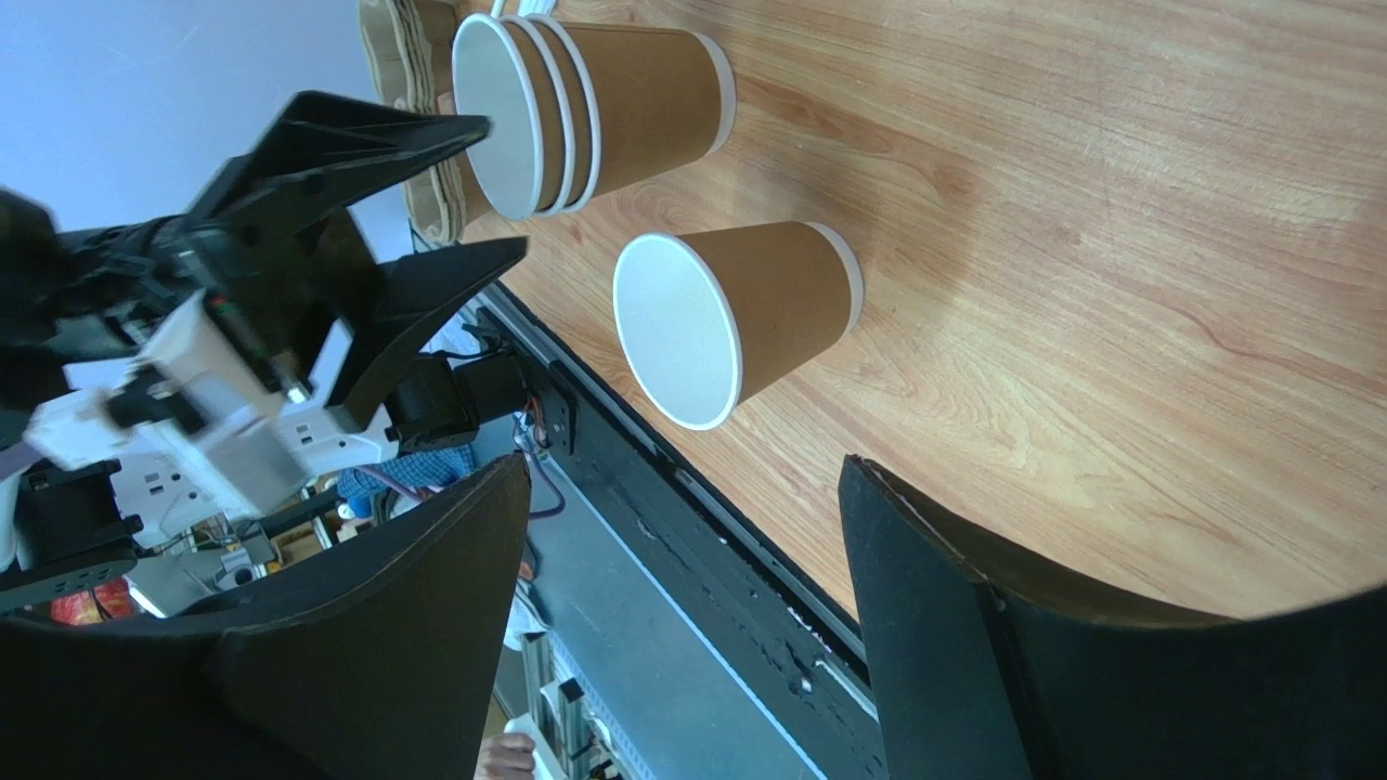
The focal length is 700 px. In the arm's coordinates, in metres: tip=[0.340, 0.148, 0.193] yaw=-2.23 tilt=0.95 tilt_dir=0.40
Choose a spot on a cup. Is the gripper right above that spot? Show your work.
Cup: pixel (734, 299)
Going straight down, the gripper lands at: (1078, 286)
Error right in the image ≈ -0.090 m
Error up in the image ≈ -0.011 m
Image right, in the arm's axes = (cos(yaw), sin(yaw)) = (cos(-2.23), sin(-2.23)) = (-0.612, -0.790)
Image up, in the arm's axes = (-sin(yaw), cos(yaw)) = (0.790, -0.612)
Move = error right · image right + error up · image up = -0.090 · (-0.612, -0.790) + (-0.011) · (0.790, -0.612) = (0.046, 0.078) m
Goal = tip + move = (0.340, 0.148) + (0.046, 0.078) = (0.386, 0.226) m
Distance to move = √(0.046² + 0.078²) = 0.091 m
Lined up (within 0.02 m)? 0.091 ≥ 0.02, so no
